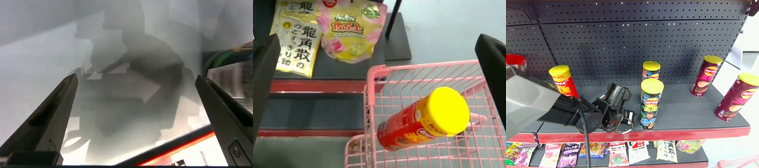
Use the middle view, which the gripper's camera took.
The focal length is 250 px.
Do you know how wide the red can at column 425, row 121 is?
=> 2.5 inches
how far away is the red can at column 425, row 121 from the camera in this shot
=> 14.8 inches
